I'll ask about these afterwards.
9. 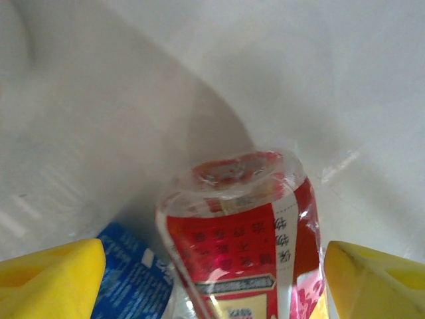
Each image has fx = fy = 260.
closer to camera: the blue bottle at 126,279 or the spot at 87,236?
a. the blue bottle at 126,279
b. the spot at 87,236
a
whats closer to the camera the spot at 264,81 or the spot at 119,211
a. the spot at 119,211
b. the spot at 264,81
b
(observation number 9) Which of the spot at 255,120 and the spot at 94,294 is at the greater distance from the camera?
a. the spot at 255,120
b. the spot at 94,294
a
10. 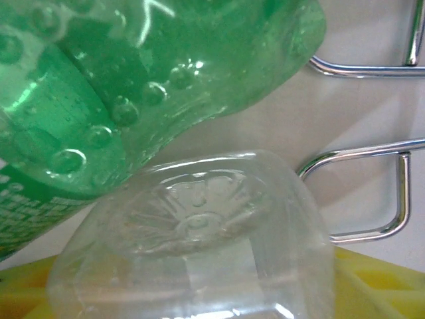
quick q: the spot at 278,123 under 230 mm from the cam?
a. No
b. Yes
b
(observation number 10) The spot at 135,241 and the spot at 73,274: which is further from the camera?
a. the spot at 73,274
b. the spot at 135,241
b
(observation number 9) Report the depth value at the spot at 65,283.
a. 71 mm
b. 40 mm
a
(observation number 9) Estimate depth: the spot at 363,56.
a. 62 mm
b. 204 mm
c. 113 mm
c
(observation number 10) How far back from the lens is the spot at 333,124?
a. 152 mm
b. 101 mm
b
